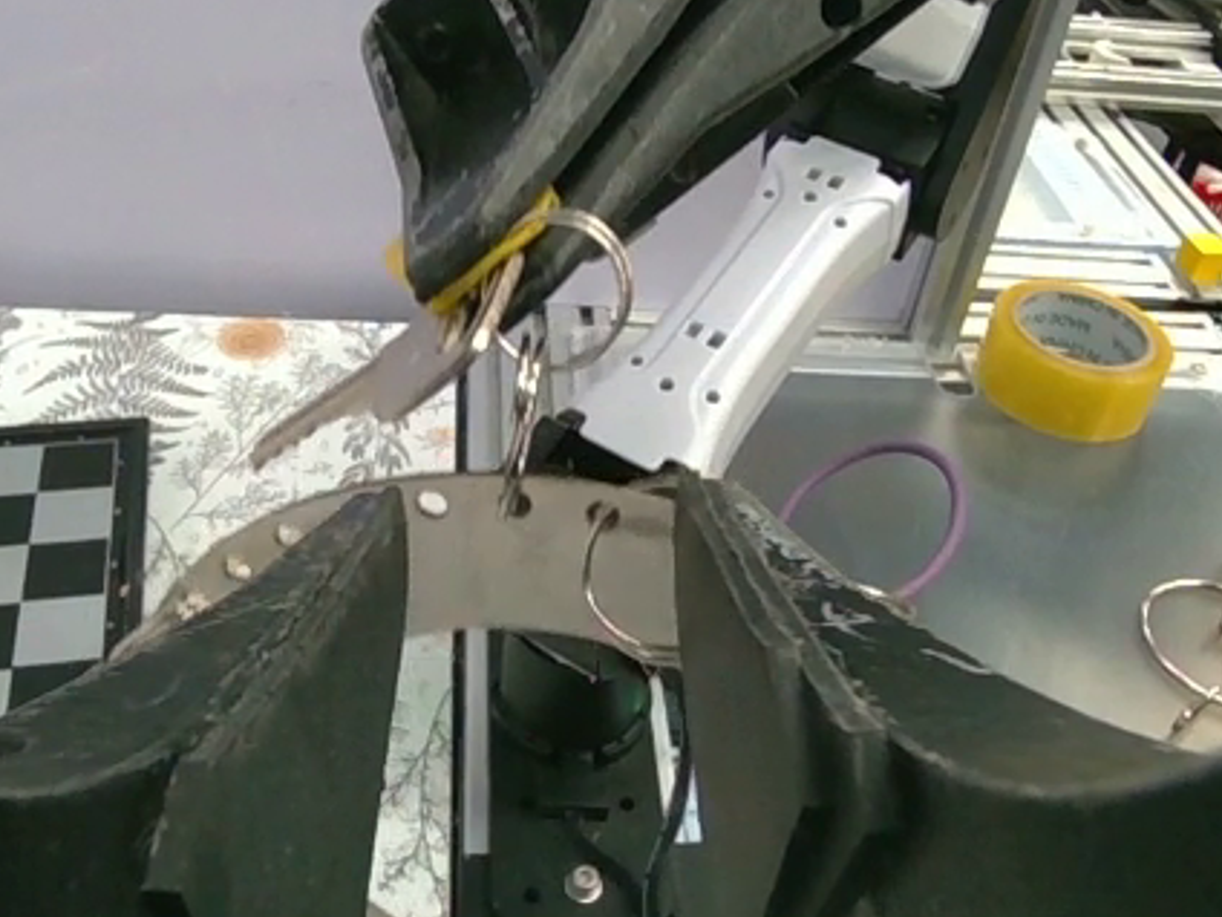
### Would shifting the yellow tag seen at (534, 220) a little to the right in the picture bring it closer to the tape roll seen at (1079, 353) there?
yes

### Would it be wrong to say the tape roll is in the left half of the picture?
yes

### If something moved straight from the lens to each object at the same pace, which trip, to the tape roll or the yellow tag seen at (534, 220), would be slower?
the tape roll

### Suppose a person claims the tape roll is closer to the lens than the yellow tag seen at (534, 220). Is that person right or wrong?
wrong

